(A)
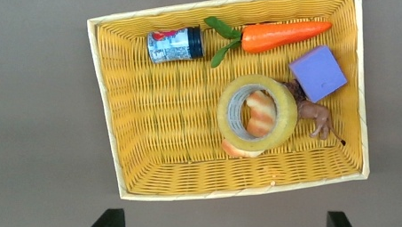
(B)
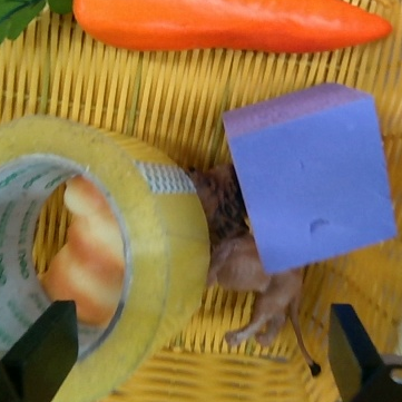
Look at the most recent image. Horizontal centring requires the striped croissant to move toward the right.
